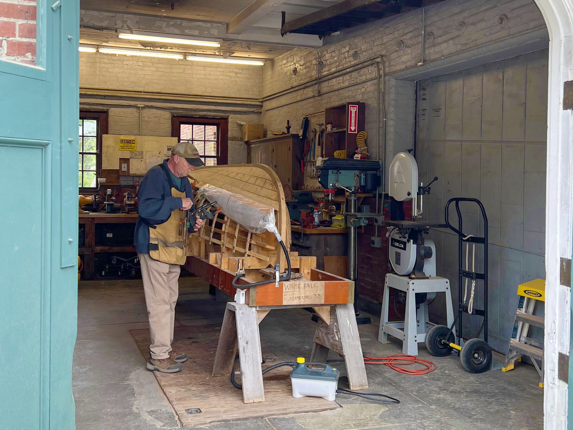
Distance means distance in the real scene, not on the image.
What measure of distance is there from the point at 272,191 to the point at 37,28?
3123mm

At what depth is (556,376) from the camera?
2949 mm

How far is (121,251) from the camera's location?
28.6 feet

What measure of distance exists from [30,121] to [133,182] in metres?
7.89

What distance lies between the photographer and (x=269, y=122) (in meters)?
11.0

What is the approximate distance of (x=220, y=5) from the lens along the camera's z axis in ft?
25.5

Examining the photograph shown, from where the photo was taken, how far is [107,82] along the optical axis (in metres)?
10.5

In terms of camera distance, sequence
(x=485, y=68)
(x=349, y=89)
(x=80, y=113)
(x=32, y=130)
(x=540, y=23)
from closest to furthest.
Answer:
(x=32, y=130) → (x=540, y=23) → (x=485, y=68) → (x=349, y=89) → (x=80, y=113)

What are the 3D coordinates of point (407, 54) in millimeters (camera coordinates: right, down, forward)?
(1354, -1805, 6457)

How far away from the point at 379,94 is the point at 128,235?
177 inches

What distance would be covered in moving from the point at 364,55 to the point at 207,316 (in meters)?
3.82

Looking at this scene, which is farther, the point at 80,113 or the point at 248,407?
the point at 80,113

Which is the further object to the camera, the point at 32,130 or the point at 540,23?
the point at 540,23

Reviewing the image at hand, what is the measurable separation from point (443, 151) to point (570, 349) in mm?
3639

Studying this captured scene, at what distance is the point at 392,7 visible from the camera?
21.1 ft

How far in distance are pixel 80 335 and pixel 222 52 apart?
590cm

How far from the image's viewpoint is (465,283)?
579cm

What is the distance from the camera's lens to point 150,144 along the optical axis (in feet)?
31.8

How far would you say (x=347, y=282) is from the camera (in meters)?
4.17

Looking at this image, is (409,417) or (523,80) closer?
(409,417)

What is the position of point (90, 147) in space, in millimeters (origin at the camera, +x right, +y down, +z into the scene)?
(-3655, -1258, 10576)

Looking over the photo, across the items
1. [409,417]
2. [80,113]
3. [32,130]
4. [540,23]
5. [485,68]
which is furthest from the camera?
[80,113]

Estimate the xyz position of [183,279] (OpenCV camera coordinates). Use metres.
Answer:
(-1.64, 1.02, 9.05)
